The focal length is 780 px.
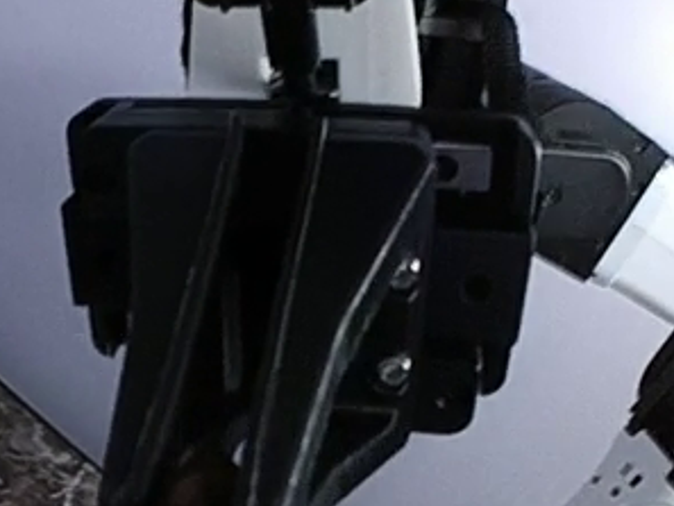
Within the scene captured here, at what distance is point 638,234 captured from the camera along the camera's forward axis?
283 millimetres

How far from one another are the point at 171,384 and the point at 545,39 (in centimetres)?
58.5

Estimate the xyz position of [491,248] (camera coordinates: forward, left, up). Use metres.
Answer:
(0.168, -0.034, 0.001)

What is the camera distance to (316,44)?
0.153 metres

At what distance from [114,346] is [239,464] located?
9.6 centimetres

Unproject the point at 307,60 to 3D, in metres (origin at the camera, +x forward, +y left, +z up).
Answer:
(0.154, 0.005, 0.039)

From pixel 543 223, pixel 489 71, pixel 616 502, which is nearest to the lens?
pixel 489 71

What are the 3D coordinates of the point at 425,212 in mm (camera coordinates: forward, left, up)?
(140, -16, 7)

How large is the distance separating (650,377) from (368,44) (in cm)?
34.9

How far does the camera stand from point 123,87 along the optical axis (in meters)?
0.614

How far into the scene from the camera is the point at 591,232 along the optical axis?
0.886 ft

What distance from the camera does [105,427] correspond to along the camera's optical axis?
66.9 centimetres

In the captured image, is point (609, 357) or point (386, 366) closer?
point (386, 366)

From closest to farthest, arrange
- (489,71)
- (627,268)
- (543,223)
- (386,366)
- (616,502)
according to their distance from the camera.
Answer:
(386,366), (489,71), (543,223), (627,268), (616,502)

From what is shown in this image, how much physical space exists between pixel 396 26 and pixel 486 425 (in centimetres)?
57.1

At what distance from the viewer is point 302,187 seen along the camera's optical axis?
0.130m

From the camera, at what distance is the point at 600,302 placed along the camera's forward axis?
0.664 metres

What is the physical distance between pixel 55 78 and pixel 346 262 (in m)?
0.562

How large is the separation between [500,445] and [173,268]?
0.621 metres

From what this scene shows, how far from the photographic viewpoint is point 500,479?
69.6 cm

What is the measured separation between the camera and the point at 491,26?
0.229 m

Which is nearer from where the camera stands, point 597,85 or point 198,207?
point 198,207

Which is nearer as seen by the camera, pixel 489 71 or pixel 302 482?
pixel 302 482
